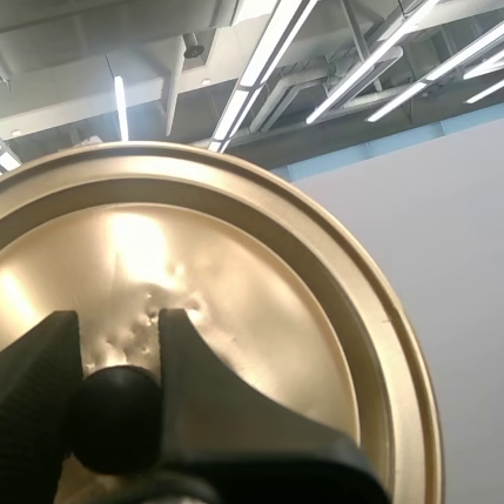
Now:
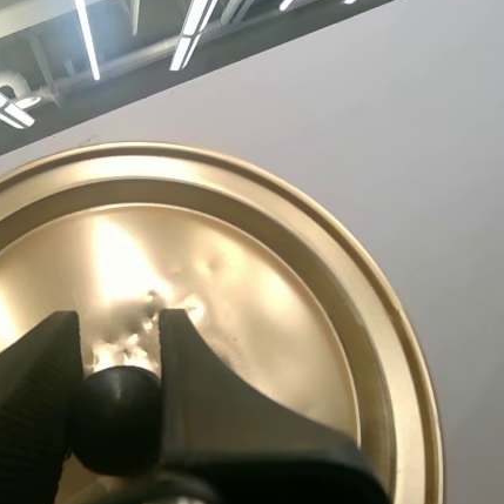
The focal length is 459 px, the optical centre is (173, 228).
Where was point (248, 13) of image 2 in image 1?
[276, 123]
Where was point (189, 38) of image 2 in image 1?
[219, 142]
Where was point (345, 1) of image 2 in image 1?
[369, 119]
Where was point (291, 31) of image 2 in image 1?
[317, 144]
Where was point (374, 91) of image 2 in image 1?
[398, 222]
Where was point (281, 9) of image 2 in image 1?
[307, 122]
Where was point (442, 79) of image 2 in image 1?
[464, 216]
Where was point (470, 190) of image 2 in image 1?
[496, 326]
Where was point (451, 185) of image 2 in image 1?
[477, 318]
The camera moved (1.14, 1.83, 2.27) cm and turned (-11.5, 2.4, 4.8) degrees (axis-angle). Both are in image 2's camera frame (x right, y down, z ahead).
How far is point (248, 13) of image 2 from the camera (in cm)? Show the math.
Same point in image 1: (276, 123)
Lens distortion: small
Corrected for the turn = (276, 123) rotated by (11.5, -2.4, -4.8) degrees = (249, 13)
Shift in x = 249 - 248 = 1 px, too small to triangulate
Estimated depth ≈ 480.7 cm
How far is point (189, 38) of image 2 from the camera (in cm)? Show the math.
Same point in image 1: (219, 142)
Lens distortion: small
Corrected for the turn = (219, 142) rotated by (11.5, -2.4, -4.8) degrees = (190, 39)
Shift in x = 190 - 189 = 1 px, too small to triangulate
Estimated depth ≈ 410.2 cm
